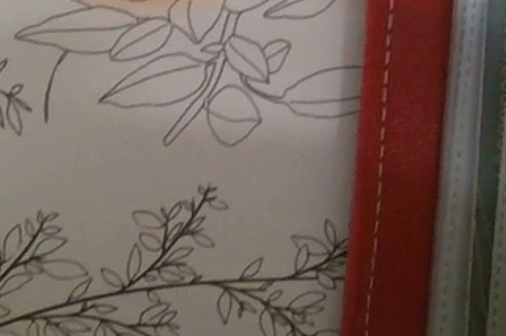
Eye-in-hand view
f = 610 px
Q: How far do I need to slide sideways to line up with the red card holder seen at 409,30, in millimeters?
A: 25 mm right
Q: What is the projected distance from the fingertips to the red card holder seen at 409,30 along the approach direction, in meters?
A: 0.022 m
